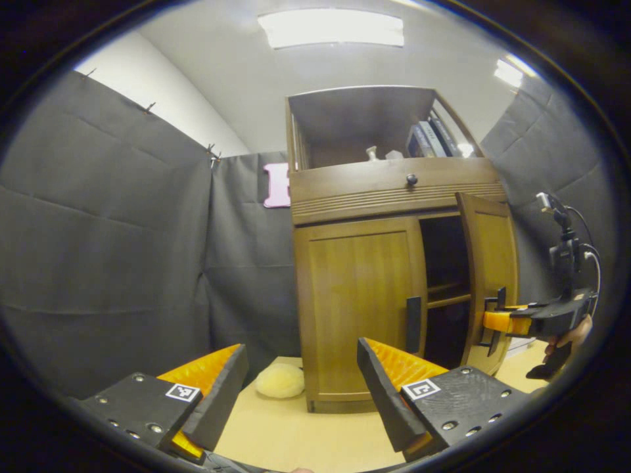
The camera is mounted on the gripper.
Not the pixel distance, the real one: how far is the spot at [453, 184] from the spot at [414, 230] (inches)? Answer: 4.8
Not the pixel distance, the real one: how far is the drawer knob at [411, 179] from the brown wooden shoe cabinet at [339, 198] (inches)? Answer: 5.0
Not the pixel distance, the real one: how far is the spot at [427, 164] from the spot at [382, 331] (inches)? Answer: 12.8
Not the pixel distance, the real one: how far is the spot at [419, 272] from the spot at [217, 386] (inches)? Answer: 12.6
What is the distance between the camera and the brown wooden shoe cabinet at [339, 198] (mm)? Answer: 337
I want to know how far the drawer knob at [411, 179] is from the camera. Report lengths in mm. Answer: 308
